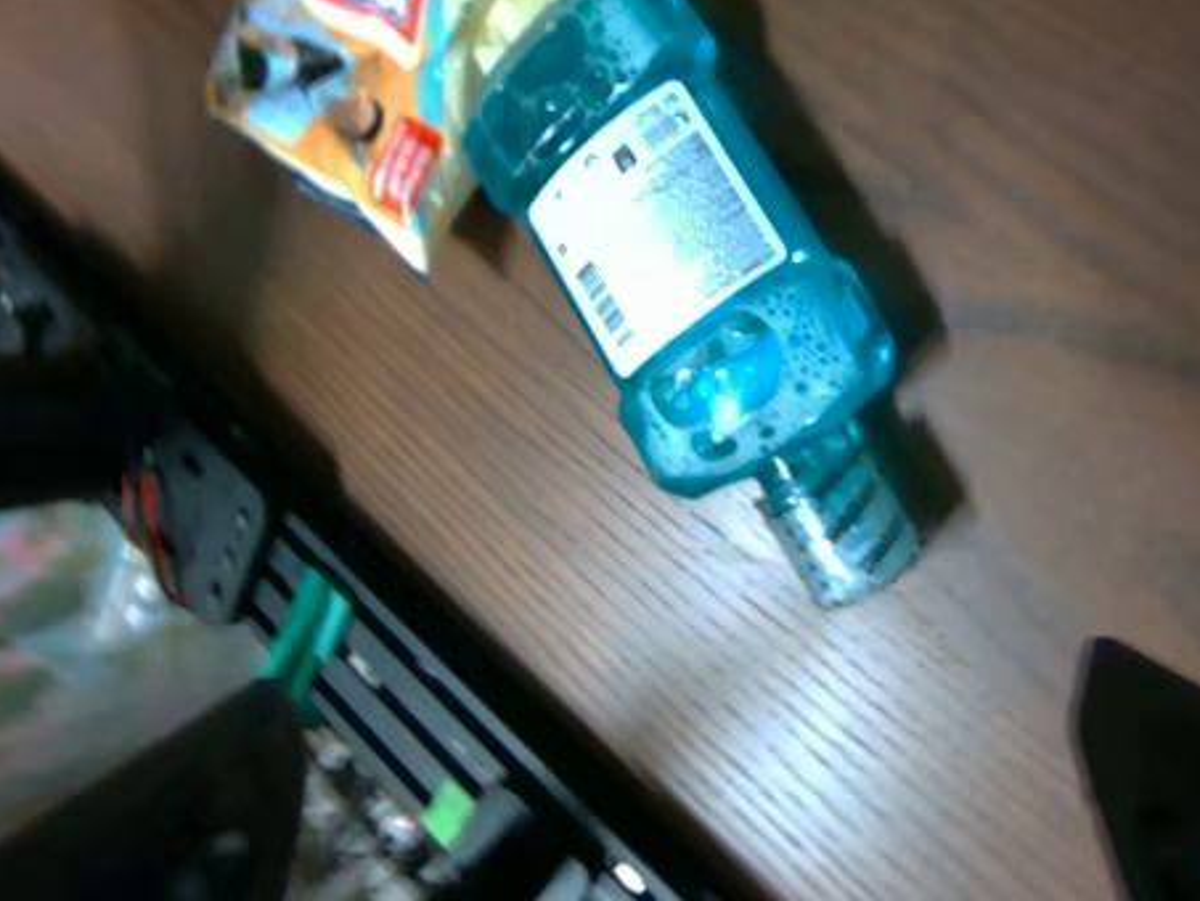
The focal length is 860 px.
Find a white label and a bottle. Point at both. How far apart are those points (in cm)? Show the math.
White label: at (652, 226), depth ≈ 21.8 cm
Bottle: at (740, 340), depth ≈ 20.7 cm
Difference in the image plane ≈ 3.7 cm
Depth difference = 21.8 − 20.7 = 1.1 cm
Total distance = √(difference in the image plane² + depth difference²) = √(3.7² + 1.1²) = 3.9 cm
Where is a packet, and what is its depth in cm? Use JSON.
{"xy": [374, 27], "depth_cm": 27.1}
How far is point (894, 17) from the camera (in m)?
0.220
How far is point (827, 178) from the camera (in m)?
0.232
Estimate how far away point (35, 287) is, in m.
0.370
